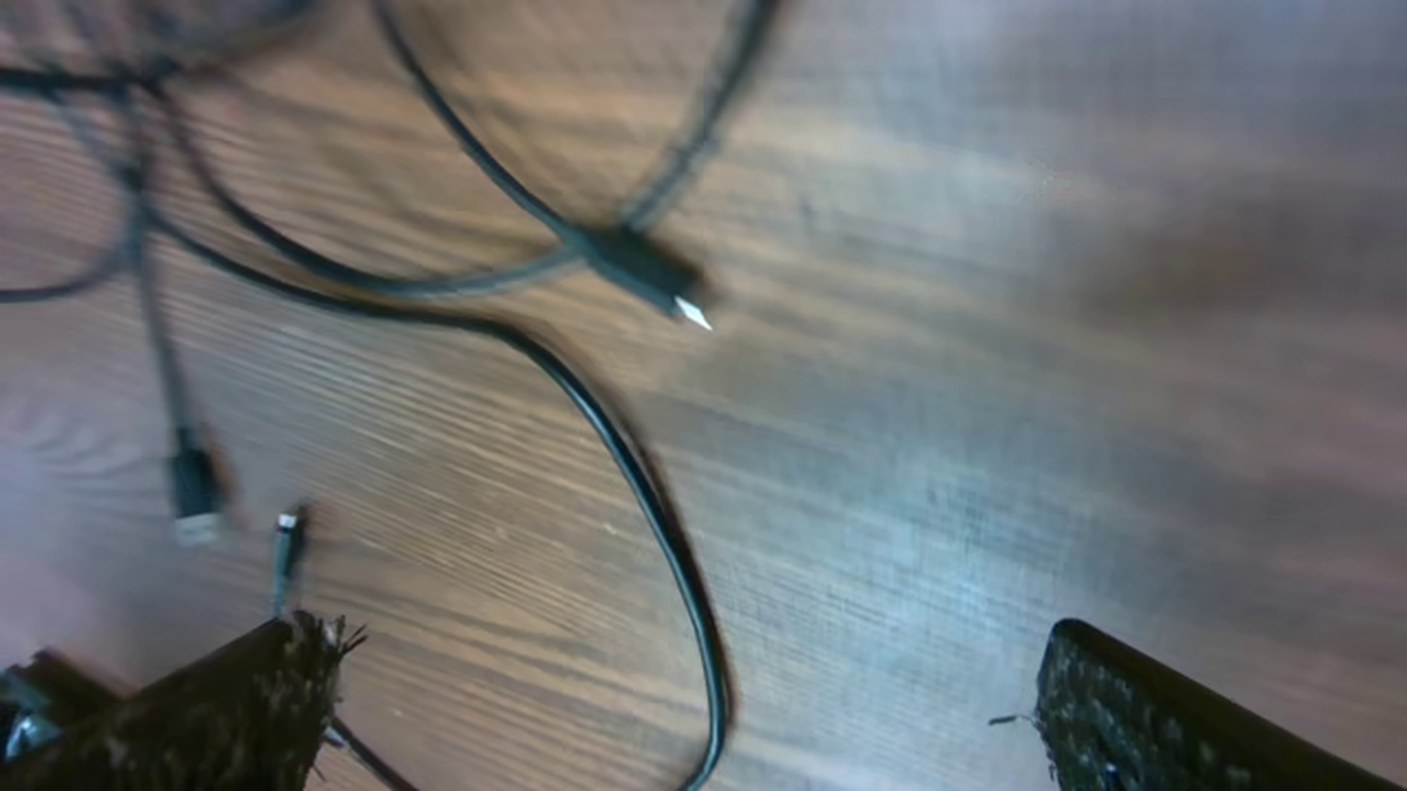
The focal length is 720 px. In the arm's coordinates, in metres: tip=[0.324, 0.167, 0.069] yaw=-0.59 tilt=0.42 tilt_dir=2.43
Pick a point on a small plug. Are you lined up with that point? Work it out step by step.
Small plug: pixel (632, 262)
Going straight down, the gripper lands at: (843, 425)
Error right in the picture ≈ -0.052 m
Error up in the picture ≈ 0.034 m
Picture right, in the arm's axes = (cos(yaw), sin(yaw)) = (cos(-0.59), sin(-0.59)) = (0.831, -0.556)
Picture up, in the arm's axes = (-sin(yaw), cos(yaw)) = (0.556, 0.831)
Move = error right × picture right + error up × picture up = -0.052 × (0.831, -0.556) + 0.034 × (0.556, 0.831) = (-0.024, 0.057) m
Goal = tip + move = (0.324, 0.167) + (-0.024, 0.057) = (0.300, 0.224) m
Distance to move = √((-0.024)² + 0.057²) = 0.062 m
Lined up (within 0.02 m)? 0.062 ≥ 0.02, so no
